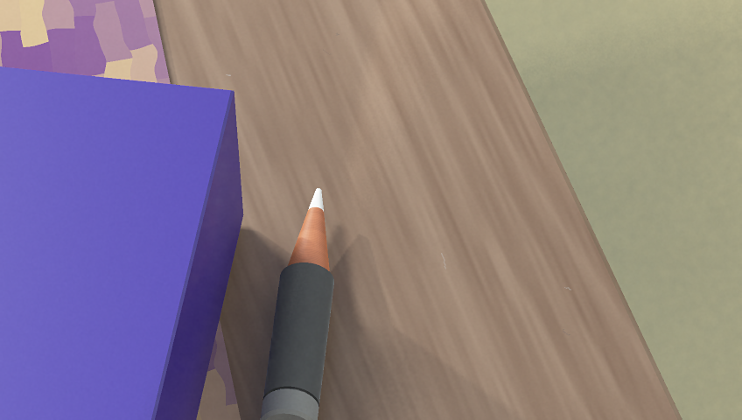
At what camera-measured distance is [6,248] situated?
0.896 m

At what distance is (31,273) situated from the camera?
2.920 feet

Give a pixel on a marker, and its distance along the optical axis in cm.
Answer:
[300,325], 93.3 cm

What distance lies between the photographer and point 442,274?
3.170ft

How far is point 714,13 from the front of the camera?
7.619 feet

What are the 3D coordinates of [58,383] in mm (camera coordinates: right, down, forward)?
(-86, 48, 865)

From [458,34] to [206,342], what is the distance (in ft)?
0.516

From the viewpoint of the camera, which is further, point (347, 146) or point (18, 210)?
point (347, 146)

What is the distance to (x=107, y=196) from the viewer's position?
0.908 meters

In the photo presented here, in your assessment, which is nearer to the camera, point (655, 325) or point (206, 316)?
point (206, 316)

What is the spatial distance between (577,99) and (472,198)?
4.240 ft

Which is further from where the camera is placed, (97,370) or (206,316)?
(206,316)

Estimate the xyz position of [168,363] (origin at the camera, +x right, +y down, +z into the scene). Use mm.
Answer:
(-56, 43, 870)

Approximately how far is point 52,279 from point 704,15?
4.859 feet

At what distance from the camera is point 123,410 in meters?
0.859

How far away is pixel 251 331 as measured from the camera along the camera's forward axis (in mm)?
953

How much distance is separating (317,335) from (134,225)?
0.229 feet

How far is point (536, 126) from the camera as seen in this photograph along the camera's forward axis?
39.53 inches
